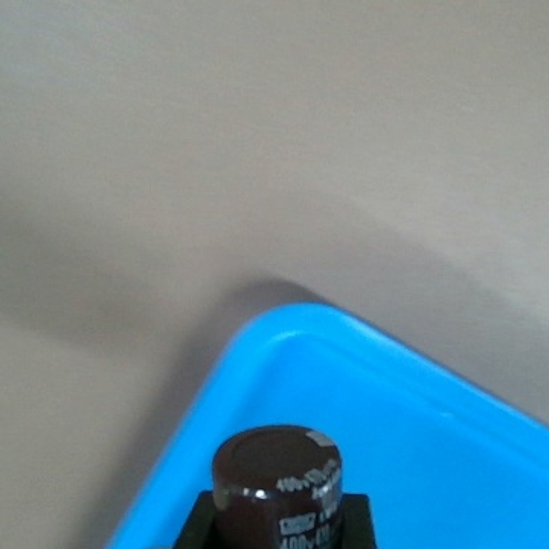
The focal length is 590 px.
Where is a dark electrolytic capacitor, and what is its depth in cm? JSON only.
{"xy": [275, 473], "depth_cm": 13.1}
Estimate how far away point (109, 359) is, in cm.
27.8
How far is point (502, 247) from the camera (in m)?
0.291
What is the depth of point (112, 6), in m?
0.236
